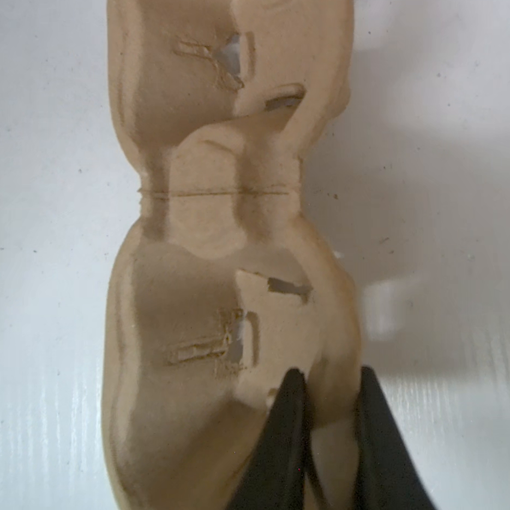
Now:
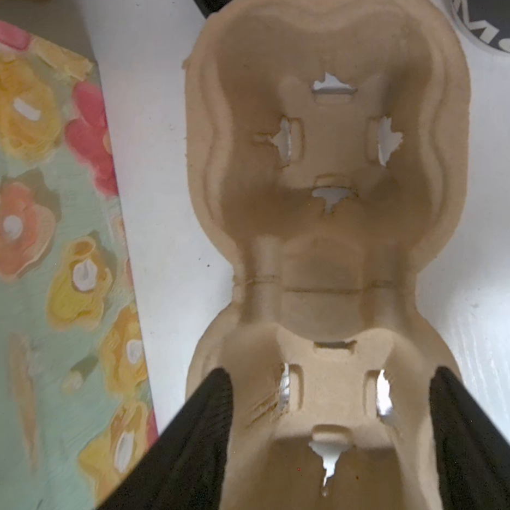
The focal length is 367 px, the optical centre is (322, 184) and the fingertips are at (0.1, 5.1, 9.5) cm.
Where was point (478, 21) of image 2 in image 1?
out of view
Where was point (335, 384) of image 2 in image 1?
[287, 336]
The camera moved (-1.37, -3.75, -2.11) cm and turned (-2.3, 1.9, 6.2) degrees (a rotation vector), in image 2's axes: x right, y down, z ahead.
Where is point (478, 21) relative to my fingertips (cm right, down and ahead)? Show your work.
Match in image 1: out of view, so can't triangulate
Estimated depth ≈ 14.8 cm
Right of the camera ≈ 6.3 cm
Down from the camera ≈ -6.1 cm
From the fingertips = (right, down, depth) − fingertips = (6.3, -6.1, 14.8) − (0.1, 5.1, 9.5) = (6.2, -11.2, 5.3) cm
Between the fingers? no
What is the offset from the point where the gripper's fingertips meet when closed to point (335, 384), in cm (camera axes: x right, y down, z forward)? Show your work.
Match in image 1: (287, 336)
Lens distortion: small
Without the rotation = (287, 336) rotated by (2.3, -1.9, -6.2) degrees = (291, 323)
Disparity in y = 323 − 384 = -61 px
Pixels from centre = 323 − 184 = 139 px
Depth = (focal length × move down − pixels from centre × move ahead) / disparity = (367 × (-3.75) − 139 × (-2.11)) / (-61) = (-1376.25 − (-293.29)) / (-61) = -1082.96 / (-61) = 17.8 cm
Right of the camera ≈ 0.6 cm
Down from the camera ≈ 9.0 cm
From the fingertips = (right, down, depth) − fingertips = (0.6, 9.0, 17.8) − (0.1, 5.1, 9.5) = (0.5, 3.9, 8.3) cm
Between the fingers? no
